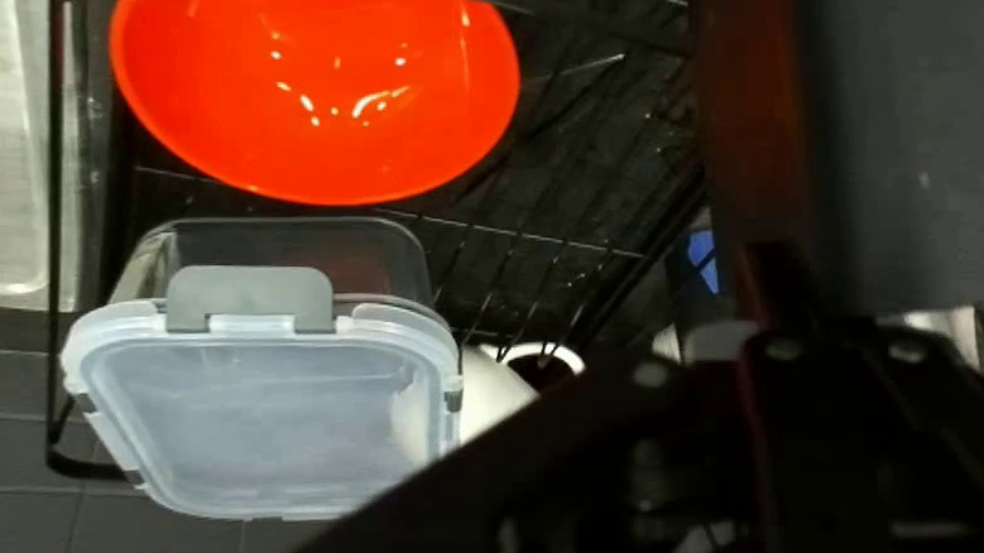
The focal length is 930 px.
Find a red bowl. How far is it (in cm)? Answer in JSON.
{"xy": [313, 73], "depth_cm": 37.9}
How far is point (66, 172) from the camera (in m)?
0.487
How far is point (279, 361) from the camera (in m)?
0.360
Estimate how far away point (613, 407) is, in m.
0.112
